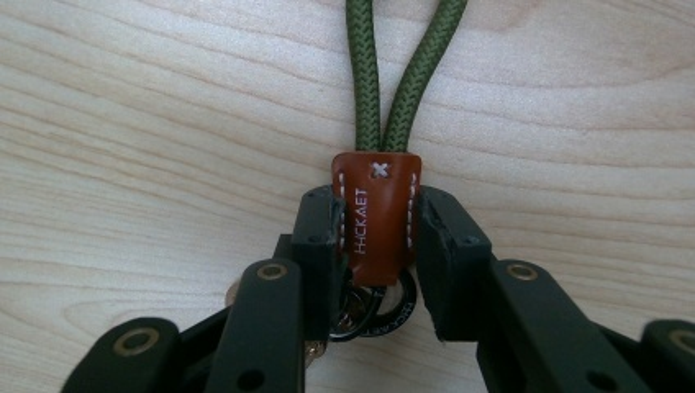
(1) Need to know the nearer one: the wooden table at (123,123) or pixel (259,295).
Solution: pixel (259,295)
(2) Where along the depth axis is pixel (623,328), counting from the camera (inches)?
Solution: 5 in
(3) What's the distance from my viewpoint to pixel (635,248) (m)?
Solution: 0.11 m
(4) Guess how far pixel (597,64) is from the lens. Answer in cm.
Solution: 10 cm
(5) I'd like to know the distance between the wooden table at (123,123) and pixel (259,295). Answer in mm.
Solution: 78 mm
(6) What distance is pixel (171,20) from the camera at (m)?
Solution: 0.10 m
